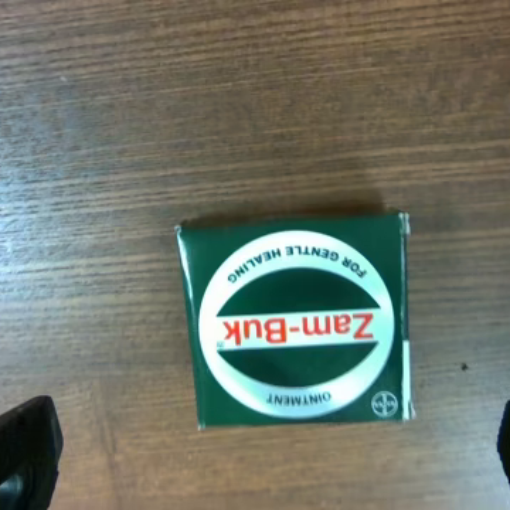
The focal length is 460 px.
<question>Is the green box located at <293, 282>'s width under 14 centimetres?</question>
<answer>Yes.</answer>
